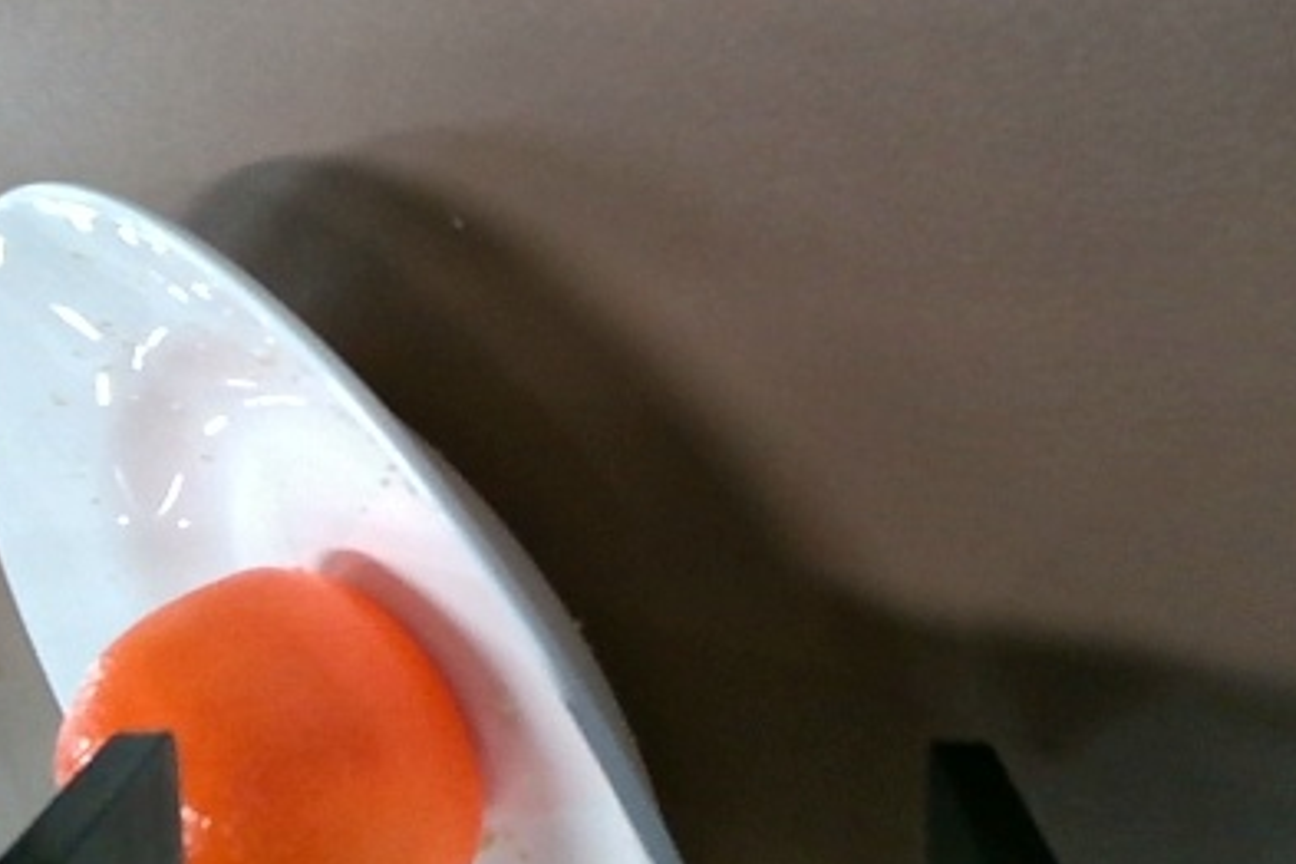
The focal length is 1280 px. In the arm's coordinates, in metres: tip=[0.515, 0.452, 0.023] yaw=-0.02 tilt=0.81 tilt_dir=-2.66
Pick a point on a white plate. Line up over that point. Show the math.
White plate: pixel (166, 433)
Where the gripper would land: (685, 671)
Offset right in the image ≈ -0.116 m
Offset up in the image ≈ -0.003 m
Image right, in the arm's axes = (cos(yaw), sin(yaw)) = (cos(-0.02), sin(-0.02)) = (1.000, -0.020)
Image up, in the arm's axes = (-sin(yaw), cos(yaw)) = (0.020, 1.000)
Move = offset right · image right + offset up · image up = -0.116 · (1.000, -0.020) + (-0.003) · (0.020, 1.000) = (-0.116, -0.001) m
Goal = tip + move = (0.515, 0.452) + (-0.116, -0.001) = (0.399, 0.451) m
Length of the move = √((-0.116)² + (-0.001)²) = 0.116 m
Already lined up (within 0.02 m)? 0.116 ≥ 0.02, so no
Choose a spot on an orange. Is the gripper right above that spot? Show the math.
Orange: pixel (328, 763)
Where the gripper would land: (685, 671)
Offset right in the image ≈ -0.040 m
Offset up in the image ≈ -0.019 m
Image right, in the arm's axes = (cos(yaw), sin(yaw)) = (cos(-0.02), sin(-0.02)) = (1.000, -0.020)
Image up, in the arm's axes = (-sin(yaw), cos(yaw)) = (0.020, 1.000)
Move = offset right · image right + offset up · image up = -0.040 · (1.000, -0.020) + (-0.019) · (0.020, 1.000) = (-0.040, -0.018) m
Goal = tip + move = (0.515, 0.452) + (-0.040, -0.018) = (0.475, 0.434) m
Length of the move = √((-0.040)² + (-0.018)²) = 0.044 m
Lined up (within 0.02 m)? 0.044 ≥ 0.02, so no
